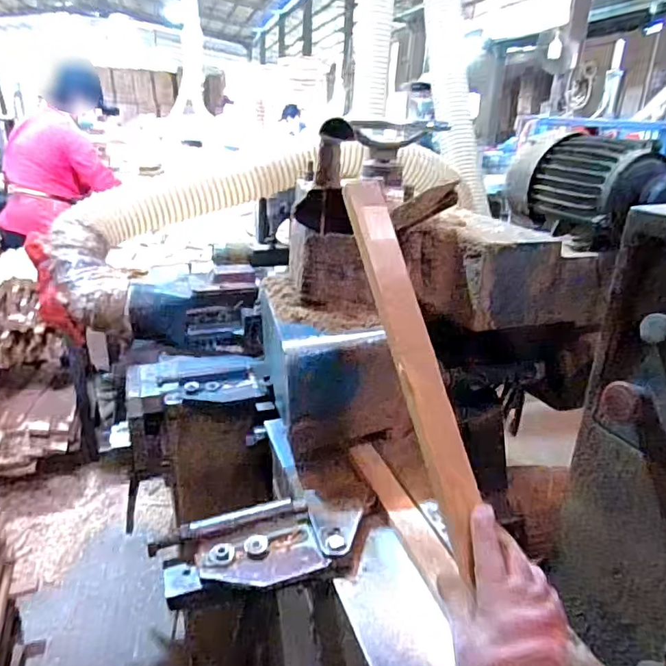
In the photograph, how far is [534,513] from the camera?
110.9 centimetres

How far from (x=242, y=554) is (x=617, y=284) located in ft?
1.64

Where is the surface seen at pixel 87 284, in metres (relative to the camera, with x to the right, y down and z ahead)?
(-0.513, -0.101, 1.105)

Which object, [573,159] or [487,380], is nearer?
[573,159]

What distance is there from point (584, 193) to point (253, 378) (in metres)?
0.67

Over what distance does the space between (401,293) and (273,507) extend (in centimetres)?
32.1

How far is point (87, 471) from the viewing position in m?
1.94

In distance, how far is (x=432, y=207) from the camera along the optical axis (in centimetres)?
71.0

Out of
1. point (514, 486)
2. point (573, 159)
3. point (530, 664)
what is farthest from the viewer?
point (514, 486)

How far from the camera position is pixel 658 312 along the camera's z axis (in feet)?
1.57

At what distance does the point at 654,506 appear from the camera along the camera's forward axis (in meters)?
0.50

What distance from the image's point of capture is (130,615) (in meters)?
1.47

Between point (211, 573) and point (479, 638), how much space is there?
305 mm

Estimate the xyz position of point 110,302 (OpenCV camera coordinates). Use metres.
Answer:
(-0.472, -0.065, 1.120)

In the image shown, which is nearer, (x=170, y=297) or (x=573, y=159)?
(x=573, y=159)

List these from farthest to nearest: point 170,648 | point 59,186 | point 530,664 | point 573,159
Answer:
point 59,186
point 170,648
point 573,159
point 530,664

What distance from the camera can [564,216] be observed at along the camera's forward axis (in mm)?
889

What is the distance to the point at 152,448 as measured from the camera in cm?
100.1

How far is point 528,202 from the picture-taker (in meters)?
0.95

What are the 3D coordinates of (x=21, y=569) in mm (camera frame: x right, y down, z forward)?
(-912, 692, 1540)

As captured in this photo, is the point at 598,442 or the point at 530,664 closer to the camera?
the point at 530,664

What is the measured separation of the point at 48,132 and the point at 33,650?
187.2cm

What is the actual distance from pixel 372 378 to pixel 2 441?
1.56 m
